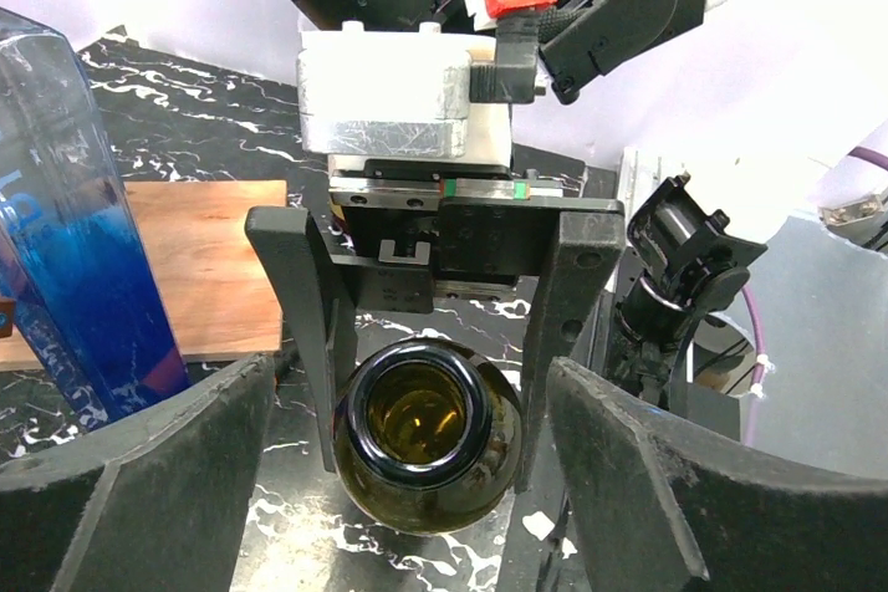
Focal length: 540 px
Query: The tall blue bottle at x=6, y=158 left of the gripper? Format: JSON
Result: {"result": true}
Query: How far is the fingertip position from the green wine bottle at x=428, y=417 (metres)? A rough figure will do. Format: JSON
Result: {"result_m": 0.04}
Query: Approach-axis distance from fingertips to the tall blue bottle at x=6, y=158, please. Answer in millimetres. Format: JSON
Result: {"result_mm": 98}
